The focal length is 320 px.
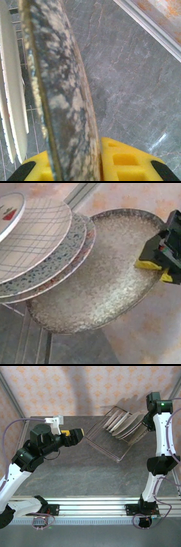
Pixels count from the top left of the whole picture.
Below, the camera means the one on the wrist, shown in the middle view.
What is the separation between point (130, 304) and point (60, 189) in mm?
534

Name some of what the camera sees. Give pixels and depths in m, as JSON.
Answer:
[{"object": "speckled plate", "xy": [97, 281], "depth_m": 0.556}]

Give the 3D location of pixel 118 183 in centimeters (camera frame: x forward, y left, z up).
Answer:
(88.6, -7.3, 24.2)

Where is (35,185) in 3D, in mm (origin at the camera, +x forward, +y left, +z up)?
(837, 145, 233)

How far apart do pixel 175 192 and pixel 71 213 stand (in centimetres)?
34.2

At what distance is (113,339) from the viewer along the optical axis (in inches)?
35.75

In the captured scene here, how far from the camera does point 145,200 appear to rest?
0.845 m

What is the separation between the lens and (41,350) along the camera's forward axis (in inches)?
25.84

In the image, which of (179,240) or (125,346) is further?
(125,346)

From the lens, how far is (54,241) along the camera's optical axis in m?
0.525

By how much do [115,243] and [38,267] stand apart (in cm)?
16.2

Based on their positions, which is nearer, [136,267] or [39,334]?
[136,267]

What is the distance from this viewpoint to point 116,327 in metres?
0.904

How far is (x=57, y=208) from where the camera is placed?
23.57 inches

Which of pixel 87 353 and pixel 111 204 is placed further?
pixel 111 204

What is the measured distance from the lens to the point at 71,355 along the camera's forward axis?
0.714 meters

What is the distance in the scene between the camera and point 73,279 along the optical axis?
0.578 metres

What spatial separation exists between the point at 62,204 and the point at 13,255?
5.53 inches
